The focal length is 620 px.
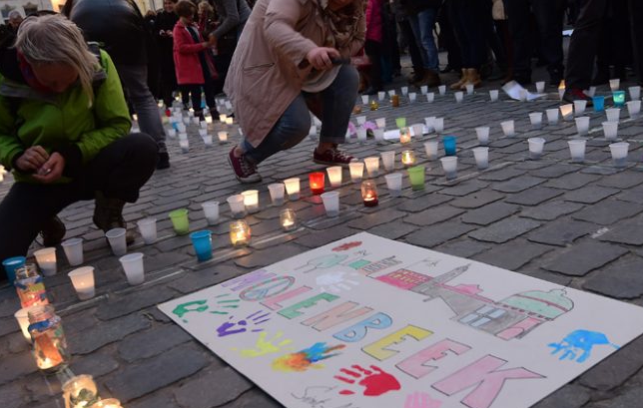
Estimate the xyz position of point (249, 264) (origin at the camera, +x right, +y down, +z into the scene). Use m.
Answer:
(-0.36, 0.30, 3.08)

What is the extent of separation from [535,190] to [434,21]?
5.90 m

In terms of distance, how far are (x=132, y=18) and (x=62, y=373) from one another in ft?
12.8

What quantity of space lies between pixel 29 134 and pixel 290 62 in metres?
1.76

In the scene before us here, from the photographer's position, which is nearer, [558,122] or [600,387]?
[600,387]

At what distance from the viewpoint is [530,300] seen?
226 centimetres

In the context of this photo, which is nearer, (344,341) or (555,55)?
(344,341)

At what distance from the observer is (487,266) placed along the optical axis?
261cm

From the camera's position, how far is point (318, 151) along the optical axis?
16.9ft

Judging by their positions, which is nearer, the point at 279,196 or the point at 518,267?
the point at 518,267

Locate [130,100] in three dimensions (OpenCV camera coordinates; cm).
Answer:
(-185, -101, 592)

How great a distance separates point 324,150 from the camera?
5081mm

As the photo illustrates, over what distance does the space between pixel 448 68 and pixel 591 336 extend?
9294mm

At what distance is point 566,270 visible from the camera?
2.47 metres

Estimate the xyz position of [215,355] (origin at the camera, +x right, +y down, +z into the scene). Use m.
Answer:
(-0.38, 0.54, 2.23)

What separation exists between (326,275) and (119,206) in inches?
69.0

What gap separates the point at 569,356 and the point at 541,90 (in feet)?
18.0

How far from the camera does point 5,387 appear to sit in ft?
7.31

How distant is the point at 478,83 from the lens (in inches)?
337

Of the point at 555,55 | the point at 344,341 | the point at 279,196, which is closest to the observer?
the point at 344,341

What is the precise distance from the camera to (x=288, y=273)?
2858 mm

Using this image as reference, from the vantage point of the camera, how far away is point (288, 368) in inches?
80.6

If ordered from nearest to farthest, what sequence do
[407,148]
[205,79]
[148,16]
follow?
1. [407,148]
2. [205,79]
3. [148,16]
